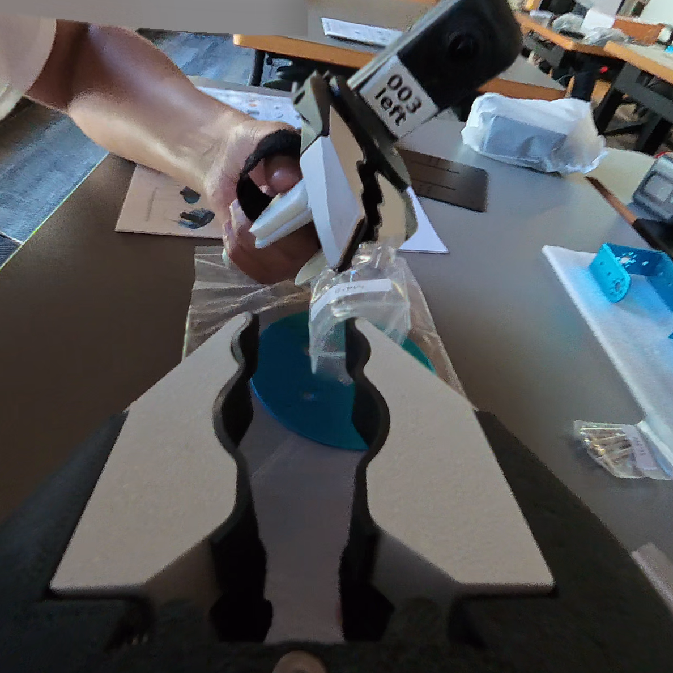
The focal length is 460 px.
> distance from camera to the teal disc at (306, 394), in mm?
about 265 millimetres
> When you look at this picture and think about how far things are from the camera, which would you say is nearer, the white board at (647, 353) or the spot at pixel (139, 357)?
the spot at pixel (139, 357)
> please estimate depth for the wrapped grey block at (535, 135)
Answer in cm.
about 62.3 centimetres
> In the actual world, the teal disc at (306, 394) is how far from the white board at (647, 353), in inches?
about 10.6 inches
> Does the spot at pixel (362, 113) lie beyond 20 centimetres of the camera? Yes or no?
yes
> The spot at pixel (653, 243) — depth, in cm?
about 54.7 centimetres
